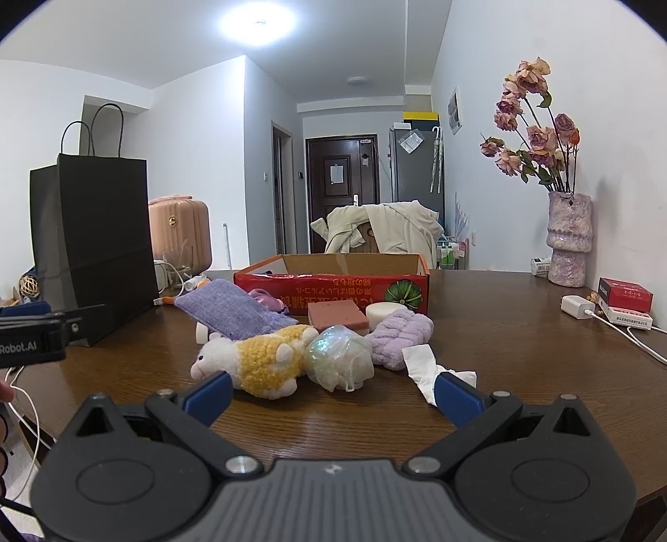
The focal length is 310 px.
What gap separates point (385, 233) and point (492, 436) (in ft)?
4.32

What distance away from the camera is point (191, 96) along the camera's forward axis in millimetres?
2587

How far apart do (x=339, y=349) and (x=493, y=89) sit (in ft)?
5.14

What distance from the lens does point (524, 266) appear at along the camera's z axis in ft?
3.57

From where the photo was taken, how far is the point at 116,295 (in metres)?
0.47

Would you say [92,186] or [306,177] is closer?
[92,186]

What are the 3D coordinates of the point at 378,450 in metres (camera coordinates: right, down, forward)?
(0.032, 0.110, 0.210)

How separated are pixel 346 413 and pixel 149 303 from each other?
52.3cm

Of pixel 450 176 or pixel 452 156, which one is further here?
pixel 450 176

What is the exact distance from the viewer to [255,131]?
2.92 meters

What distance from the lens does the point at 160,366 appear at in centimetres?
34.3

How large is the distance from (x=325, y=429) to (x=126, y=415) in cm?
18.8

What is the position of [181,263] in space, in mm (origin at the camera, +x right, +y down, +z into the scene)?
(-415, -102, 759)

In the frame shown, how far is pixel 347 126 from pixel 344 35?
221.7 cm

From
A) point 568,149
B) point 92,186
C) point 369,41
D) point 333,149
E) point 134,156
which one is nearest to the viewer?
point 92,186

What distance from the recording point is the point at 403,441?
0.22 meters

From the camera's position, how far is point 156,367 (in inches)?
13.30

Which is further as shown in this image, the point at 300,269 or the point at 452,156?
the point at 452,156

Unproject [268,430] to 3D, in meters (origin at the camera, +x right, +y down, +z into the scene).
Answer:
(-0.055, 0.107, 0.237)

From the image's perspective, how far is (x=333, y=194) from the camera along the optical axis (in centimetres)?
479.8

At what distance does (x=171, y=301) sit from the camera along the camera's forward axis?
0.59m

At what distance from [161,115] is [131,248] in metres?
3.38

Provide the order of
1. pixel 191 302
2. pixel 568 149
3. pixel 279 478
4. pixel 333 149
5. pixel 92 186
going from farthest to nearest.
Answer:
pixel 333 149, pixel 568 149, pixel 92 186, pixel 191 302, pixel 279 478
